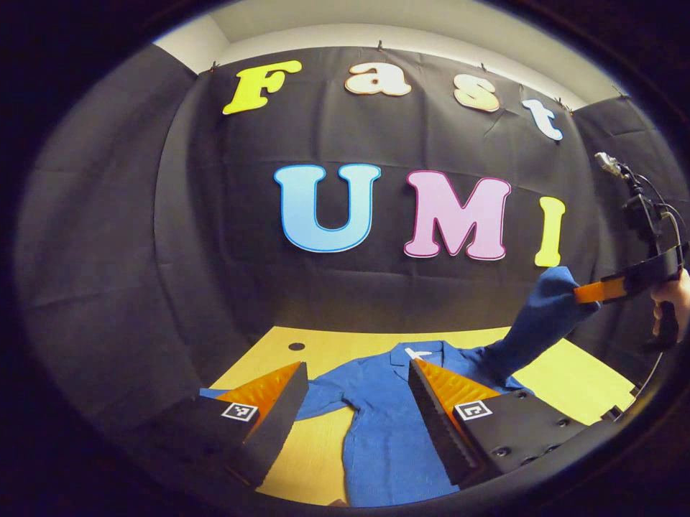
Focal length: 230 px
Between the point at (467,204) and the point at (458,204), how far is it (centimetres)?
The real-world distance between the point at (458,204) and the point at (467,204) is approximately 3.0 centimetres.
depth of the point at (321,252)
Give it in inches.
The point at (321,252) is at a depth of 27.8 inches.
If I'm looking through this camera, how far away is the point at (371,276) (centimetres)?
From the viewpoint of this photo, the point at (371,276) is 72.2 centimetres away.
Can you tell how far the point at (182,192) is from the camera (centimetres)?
The point at (182,192) has a depth from the camera of 62.0 centimetres.
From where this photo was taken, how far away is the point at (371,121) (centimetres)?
Looking through the camera, the point at (371,121) is about 59.6 centimetres away.
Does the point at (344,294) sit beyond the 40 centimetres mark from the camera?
Yes.
